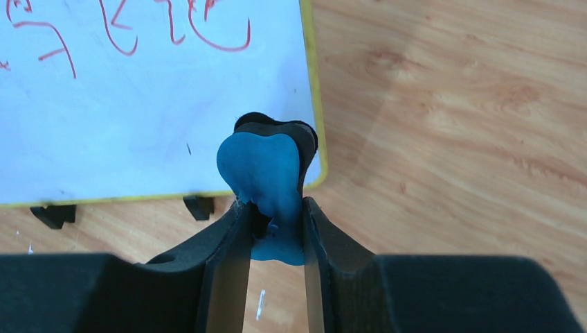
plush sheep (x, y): not in frame
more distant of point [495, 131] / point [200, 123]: point [495, 131]
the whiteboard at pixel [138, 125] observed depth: 9 inches
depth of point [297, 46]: 7 inches
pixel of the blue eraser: [266, 170]
